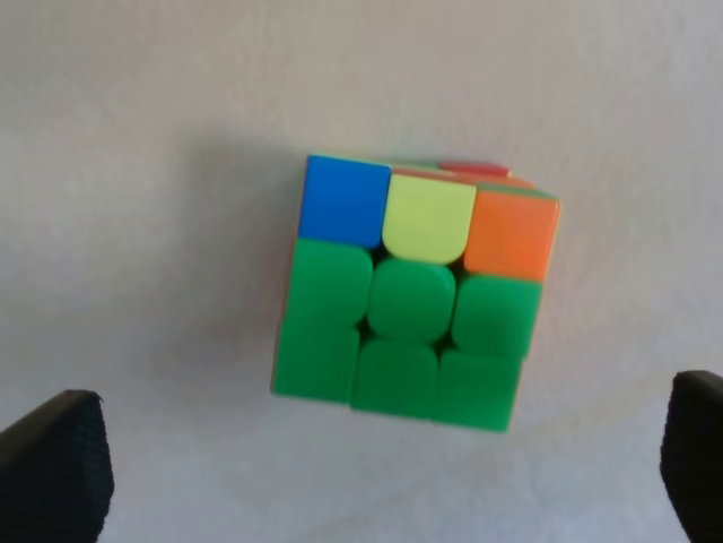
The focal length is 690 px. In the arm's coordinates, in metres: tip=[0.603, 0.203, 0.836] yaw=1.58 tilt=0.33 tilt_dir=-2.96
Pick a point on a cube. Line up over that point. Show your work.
Cube: at (412, 299)
Where the gripper would land: (389, 399)
Gap right in the picture ~ 0.005 m
Gap up in the picture ~ 0.021 m
Picture right, in the arm's axes = (cos(yaw), sin(yaw)) = (cos(1.58), sin(1.58)) = (-0.009, 1.000)
Picture up, in the arm's axes = (-sin(yaw), cos(yaw)) = (-1.000, -0.009)
Move = gap right * picture right + gap up * picture up = 0.005 * (-0.009, 1.000) + 0.021 * (-1.000, -0.009) = (-0.021, 0.005) m
Goal = tip + move = (0.603, 0.203) + (-0.021, 0.005) = (0.582, 0.208) m
Distance to move = sqrt((-0.021)**2 + 0.005**2) = 0.022 m
Lined up before the move (within 0.02 m)? 0.022 >= 0.02, so no
